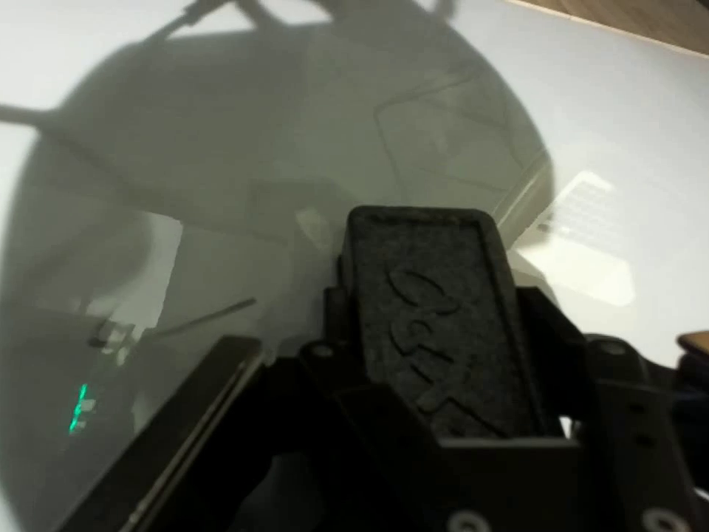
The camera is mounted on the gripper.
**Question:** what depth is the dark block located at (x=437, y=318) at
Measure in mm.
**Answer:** 147

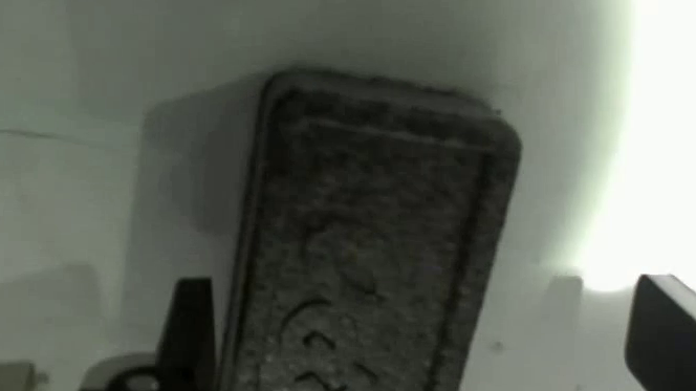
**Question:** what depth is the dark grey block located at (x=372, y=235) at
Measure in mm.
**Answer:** 163

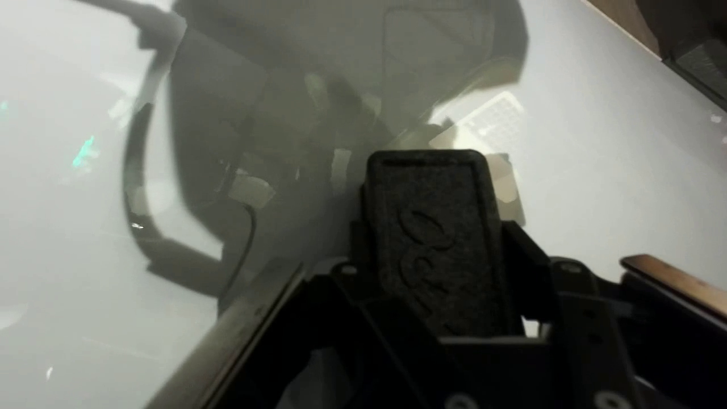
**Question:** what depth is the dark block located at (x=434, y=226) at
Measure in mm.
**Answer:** 150

